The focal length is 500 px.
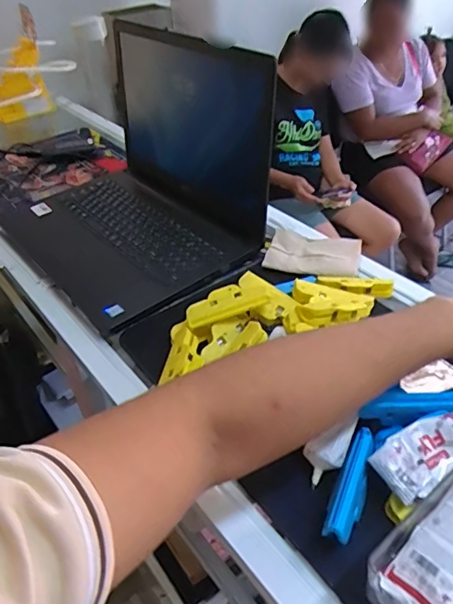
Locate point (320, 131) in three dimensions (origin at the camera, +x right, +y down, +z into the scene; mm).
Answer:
(349, -635, 1858)

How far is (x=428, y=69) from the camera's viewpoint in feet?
6.43

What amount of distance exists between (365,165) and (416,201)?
26.5 centimetres

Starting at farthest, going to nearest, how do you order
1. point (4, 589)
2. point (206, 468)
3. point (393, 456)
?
point (393, 456), point (206, 468), point (4, 589)

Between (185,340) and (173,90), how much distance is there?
1.341 ft

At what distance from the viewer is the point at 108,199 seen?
0.87m

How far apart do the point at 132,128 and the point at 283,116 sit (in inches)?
39.44

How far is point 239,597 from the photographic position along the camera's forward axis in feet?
2.72

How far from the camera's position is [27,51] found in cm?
115.3

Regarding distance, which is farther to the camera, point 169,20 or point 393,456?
point 169,20

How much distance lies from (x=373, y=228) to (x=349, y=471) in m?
1.58

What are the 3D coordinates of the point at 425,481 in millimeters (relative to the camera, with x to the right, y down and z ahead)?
(165, 149, 407)

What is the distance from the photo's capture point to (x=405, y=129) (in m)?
1.94

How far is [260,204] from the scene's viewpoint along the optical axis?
2.249 feet

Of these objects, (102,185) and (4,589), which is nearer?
(4,589)

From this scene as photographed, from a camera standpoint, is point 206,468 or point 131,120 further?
point 131,120

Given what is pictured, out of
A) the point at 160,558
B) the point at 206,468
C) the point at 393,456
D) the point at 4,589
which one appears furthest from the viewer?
the point at 160,558

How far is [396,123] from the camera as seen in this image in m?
1.95

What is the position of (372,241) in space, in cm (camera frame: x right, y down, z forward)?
(55.8, -23.0, 189.9)

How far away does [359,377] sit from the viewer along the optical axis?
0.37 metres

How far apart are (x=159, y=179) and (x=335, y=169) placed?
1133 millimetres

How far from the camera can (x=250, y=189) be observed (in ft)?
2.23

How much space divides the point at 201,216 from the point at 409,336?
459 millimetres
